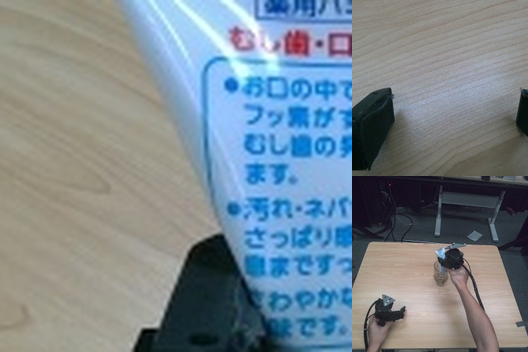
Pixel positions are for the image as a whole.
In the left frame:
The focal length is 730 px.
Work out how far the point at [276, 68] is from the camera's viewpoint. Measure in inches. around 3.1 inches
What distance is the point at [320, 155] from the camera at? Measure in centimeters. around 8.1 centimeters
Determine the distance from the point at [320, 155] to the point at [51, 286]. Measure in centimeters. around 21.1 centimeters
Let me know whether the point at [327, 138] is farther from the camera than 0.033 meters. yes
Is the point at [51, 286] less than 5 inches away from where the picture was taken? no
